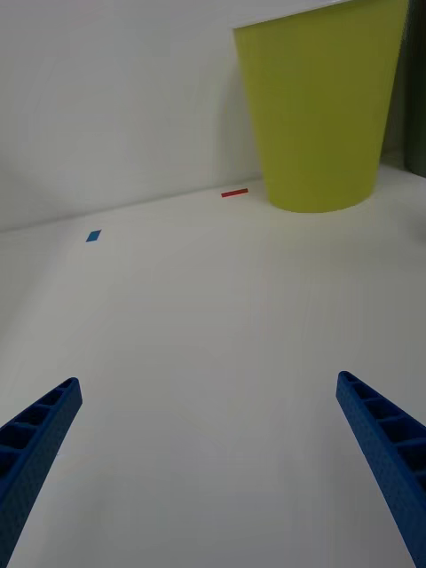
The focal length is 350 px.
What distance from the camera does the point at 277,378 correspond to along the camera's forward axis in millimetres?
272

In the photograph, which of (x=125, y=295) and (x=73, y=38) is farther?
(x=73, y=38)

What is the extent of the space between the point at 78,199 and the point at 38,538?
554mm

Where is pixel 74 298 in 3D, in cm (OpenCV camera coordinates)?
(-16.9, 1.6, 43.0)

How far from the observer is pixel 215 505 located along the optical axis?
0.21 m

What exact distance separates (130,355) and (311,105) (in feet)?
1.11

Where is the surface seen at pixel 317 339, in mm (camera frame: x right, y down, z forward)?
(89, 46, 296)

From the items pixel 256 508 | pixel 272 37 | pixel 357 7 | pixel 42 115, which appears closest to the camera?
pixel 256 508

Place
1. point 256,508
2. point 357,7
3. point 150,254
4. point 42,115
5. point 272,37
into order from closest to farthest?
point 256,508 → point 357,7 → point 272,37 → point 150,254 → point 42,115

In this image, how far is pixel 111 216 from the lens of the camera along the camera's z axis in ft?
2.07

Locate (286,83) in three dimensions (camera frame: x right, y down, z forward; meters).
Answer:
(0.084, -0.227, 0.389)

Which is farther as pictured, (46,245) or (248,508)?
(46,245)

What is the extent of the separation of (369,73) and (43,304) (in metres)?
0.46

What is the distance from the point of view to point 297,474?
0.21m

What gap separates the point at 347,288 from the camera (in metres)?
0.34

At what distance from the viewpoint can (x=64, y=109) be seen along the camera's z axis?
0.55m

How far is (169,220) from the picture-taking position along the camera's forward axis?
1.849ft

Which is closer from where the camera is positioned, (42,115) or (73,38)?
(73,38)

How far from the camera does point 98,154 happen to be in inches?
23.41

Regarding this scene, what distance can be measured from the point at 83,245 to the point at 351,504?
0.49 meters

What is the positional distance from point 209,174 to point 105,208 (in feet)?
0.68

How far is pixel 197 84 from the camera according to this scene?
529 millimetres

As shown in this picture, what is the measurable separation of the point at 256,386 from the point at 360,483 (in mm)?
94
